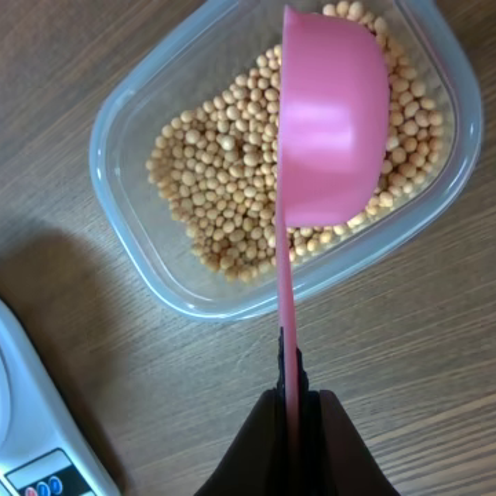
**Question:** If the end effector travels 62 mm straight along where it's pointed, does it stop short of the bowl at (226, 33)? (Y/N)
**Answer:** Y

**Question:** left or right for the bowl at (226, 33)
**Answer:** Left!

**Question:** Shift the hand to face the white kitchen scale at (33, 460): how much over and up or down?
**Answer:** Needs 191 mm left and 198 mm down to point at the white kitchen scale.

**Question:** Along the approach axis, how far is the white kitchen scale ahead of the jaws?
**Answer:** That'd be 151 mm.

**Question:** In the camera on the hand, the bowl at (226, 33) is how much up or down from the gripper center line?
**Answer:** It's 75 mm up.

